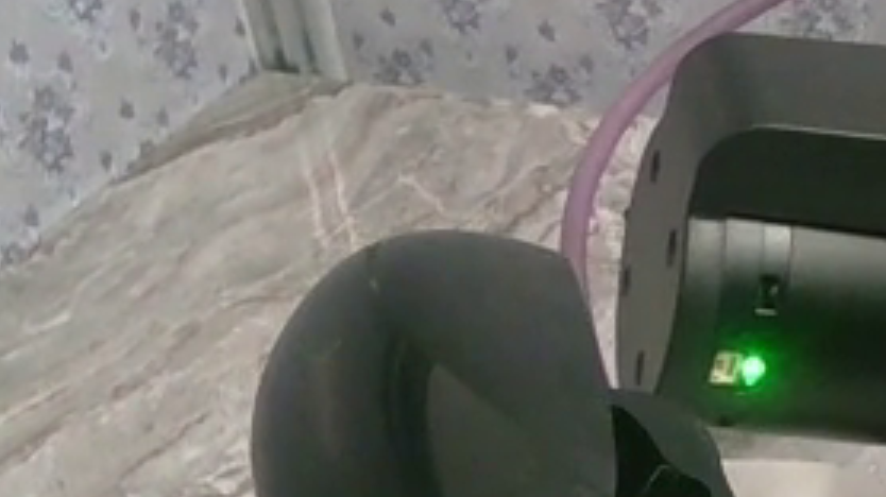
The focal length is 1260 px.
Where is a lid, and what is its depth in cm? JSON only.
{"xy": [431, 418], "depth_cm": 6.6}
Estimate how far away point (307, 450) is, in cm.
7.0
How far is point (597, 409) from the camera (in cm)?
7.3
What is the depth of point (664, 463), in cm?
9.2
